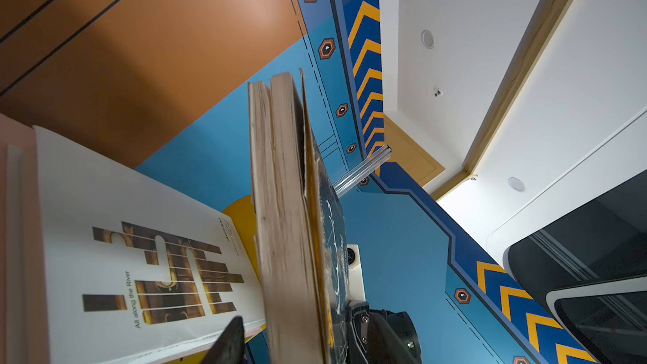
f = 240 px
fingertips to the white book at (x=131, y=275) = 15.7 centimetres
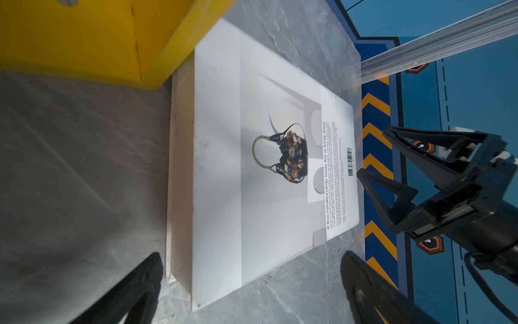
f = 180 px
fingertips to the white book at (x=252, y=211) = 3.8 centimetres
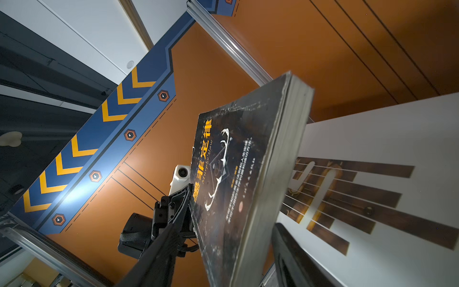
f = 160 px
fingertips to the black cover at (x=238, y=135) = 6.4 centimetres
